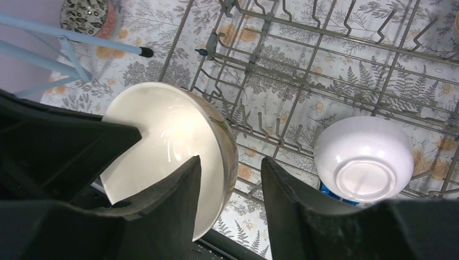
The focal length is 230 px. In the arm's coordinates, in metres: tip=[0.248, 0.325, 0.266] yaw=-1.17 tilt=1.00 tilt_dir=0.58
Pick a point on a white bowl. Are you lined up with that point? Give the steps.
White bowl: at (364, 161)
Spot straight below the gripper: (230, 161)
Offset right in the image ≈ 0.109 m
Offset up in the image ≈ -0.003 m
Image right, in the arm's axes = (cos(yaw), sin(yaw)) = (cos(-1.17), sin(-1.17)) = (0.390, -0.921)
Image up, in the arm's axes = (-sin(yaw), cos(yaw)) = (0.921, 0.390)
Move = offset right · image right + offset up · image up = 0.109 · (0.390, -0.921) + (-0.003) · (0.921, 0.390) = (0.040, -0.102) m
Target = tip + move = (0.248, 0.325) + (0.040, -0.102) = (0.288, 0.223) m
Length of the move = √(0.040² + (-0.102)²) = 0.110 m
Lined up (within 0.02 m)? 0.110 ≥ 0.02, so no
